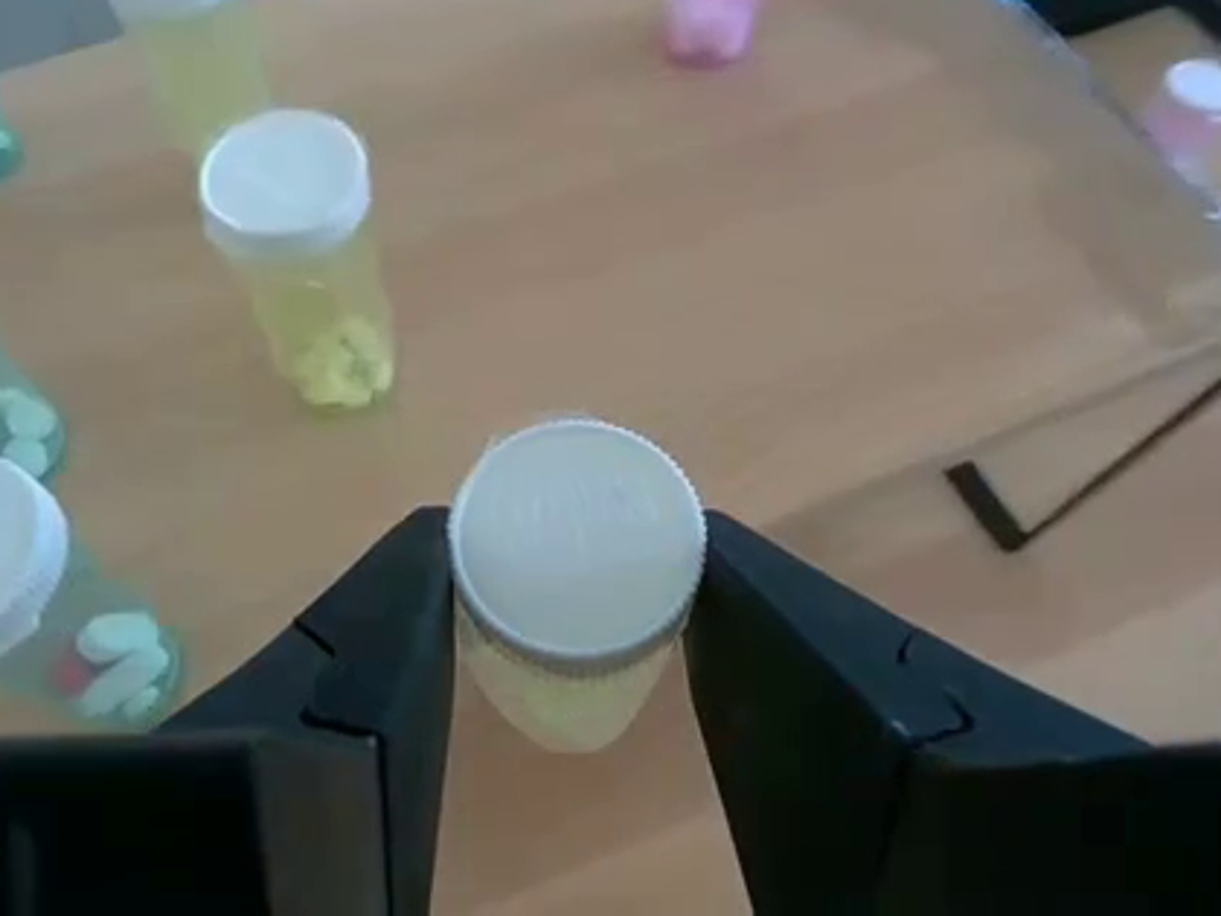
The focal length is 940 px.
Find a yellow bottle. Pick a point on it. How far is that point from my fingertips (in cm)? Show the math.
Where the fingertips would meet: at (569, 566), depth ~ 11.0 cm
Yellow bottle: at (579, 553), depth ~ 9.5 cm
Forward = object depth - fingertip depth = 9.5 - 11.0 = -1.5 cm
Right of the fingertips ~ 0.0 cm
Down from the fingertips ~ -0.4 cm
Distance = sqrt(forward**2 + right**2 + down**2) = sqrt((-1.5)**2 + 0.0**2 + (-0.4)**2) = 1.6 cm
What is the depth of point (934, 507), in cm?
33.7
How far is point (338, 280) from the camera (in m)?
0.16
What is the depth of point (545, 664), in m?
0.09
